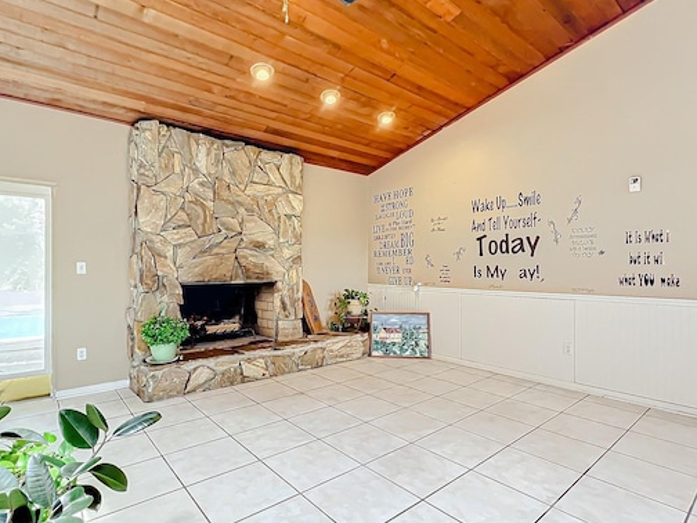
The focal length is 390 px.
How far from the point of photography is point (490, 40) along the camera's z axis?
3.54 metres

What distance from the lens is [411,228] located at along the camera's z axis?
5.35 m

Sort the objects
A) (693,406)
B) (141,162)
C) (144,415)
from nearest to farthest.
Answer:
(144,415), (693,406), (141,162)

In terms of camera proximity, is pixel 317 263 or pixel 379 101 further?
pixel 317 263

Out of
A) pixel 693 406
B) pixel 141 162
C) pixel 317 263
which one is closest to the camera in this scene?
pixel 693 406

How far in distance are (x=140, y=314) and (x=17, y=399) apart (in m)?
1.20

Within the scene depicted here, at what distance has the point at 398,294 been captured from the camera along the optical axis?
18.0 ft

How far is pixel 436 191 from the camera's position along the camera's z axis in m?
5.04

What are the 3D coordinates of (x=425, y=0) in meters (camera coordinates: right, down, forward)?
(0.59, -1.99, 2.97)

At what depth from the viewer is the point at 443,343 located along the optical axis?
4896 mm

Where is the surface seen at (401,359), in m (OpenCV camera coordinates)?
(0.68, 1.26, 4.99)

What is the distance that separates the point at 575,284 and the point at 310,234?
323 cm

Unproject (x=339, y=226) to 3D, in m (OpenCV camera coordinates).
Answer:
(-0.13, -0.52, 5.71)

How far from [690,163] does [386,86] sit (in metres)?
2.71

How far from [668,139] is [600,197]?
2.13 ft

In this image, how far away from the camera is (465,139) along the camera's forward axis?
472cm

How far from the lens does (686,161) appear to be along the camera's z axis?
3184mm

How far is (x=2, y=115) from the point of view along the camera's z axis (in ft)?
10.7

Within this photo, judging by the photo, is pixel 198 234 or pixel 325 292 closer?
pixel 198 234

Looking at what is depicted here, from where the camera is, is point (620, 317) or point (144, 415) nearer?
point (144, 415)

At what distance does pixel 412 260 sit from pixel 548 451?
3.10 meters

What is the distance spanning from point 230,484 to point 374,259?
4134 millimetres

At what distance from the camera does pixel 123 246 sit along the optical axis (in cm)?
388
